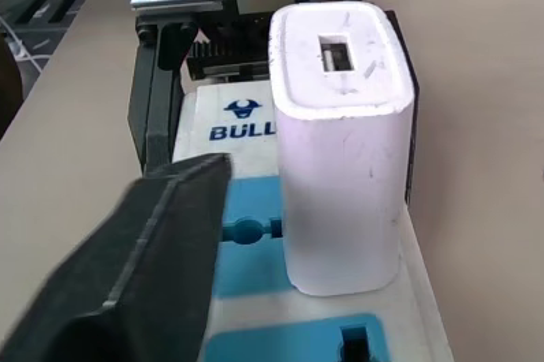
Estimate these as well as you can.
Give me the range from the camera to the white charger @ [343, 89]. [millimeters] 99
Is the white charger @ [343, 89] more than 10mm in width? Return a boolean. True
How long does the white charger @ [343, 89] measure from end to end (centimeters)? 6.3
